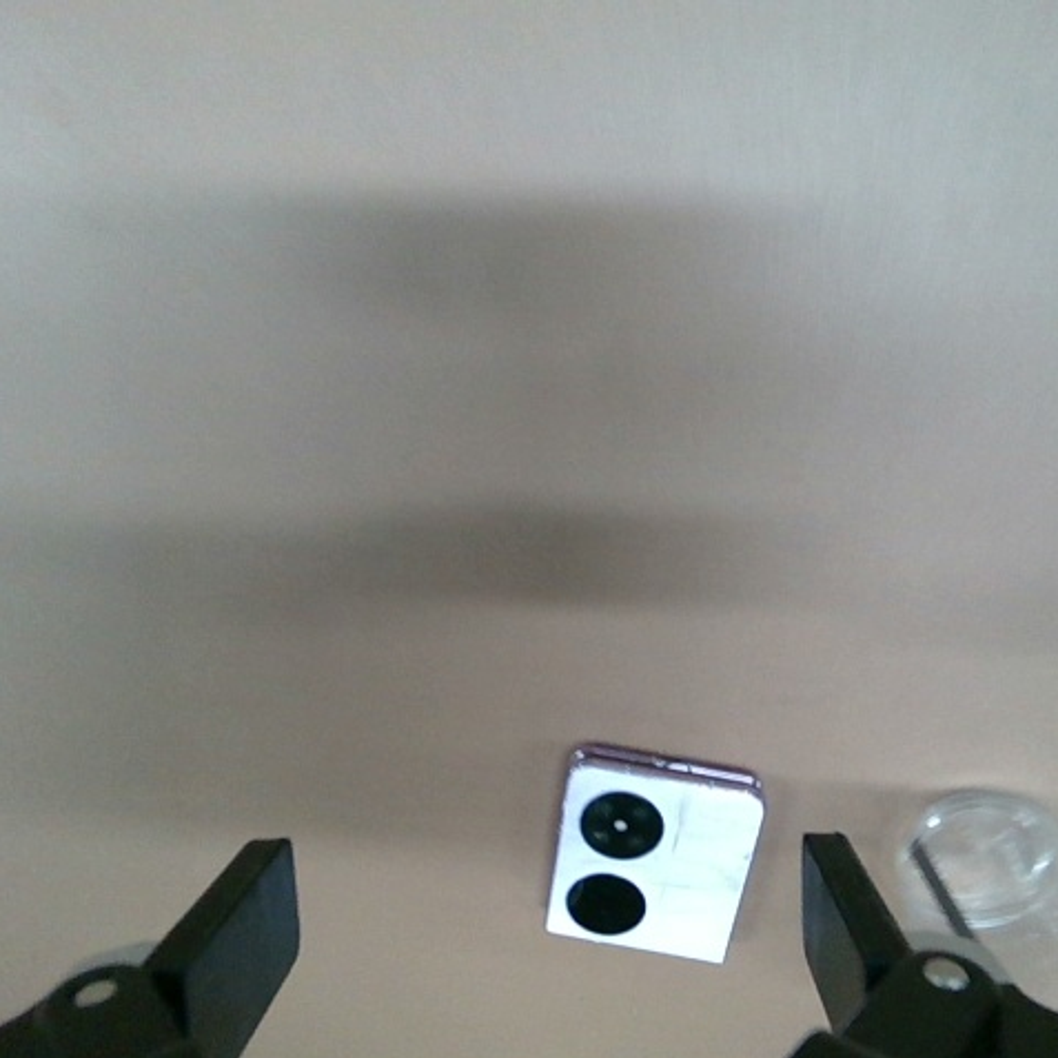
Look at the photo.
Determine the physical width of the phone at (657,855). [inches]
2.9
